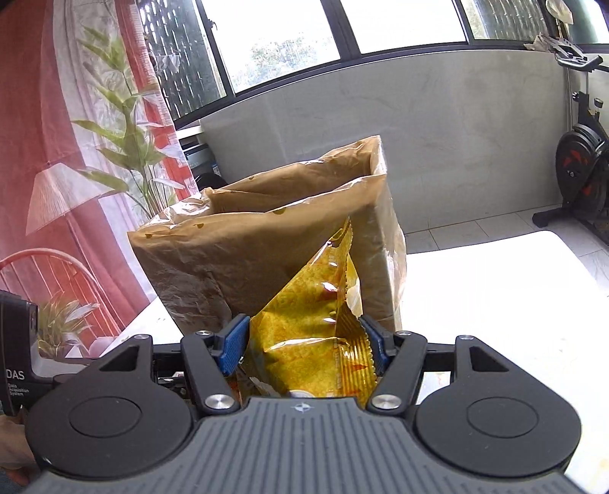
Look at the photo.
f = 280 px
> camera to the point at [177, 87] distance pls
153 cm
> How far off is the point at [454, 277] from whoever took this picture?
41 cm
> What depth would a depth sensor at the camera report for the point at [220, 66]?
138 cm
> How far away does the point at [405, 210] sit from the point where this was shot?
153 cm
